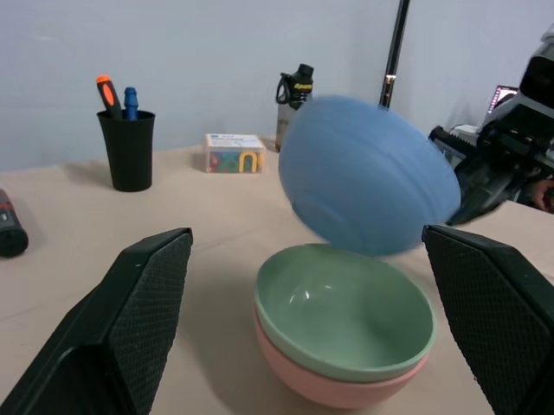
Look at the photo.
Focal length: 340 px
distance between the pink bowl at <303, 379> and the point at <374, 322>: 10.9 cm
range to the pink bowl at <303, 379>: 21.0 cm
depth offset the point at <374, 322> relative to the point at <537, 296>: 23.4 cm
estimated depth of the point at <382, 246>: 23.3 cm
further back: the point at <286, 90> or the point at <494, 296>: the point at <286, 90>
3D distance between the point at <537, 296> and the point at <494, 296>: 0.9 cm
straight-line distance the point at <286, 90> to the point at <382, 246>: 59.1 cm
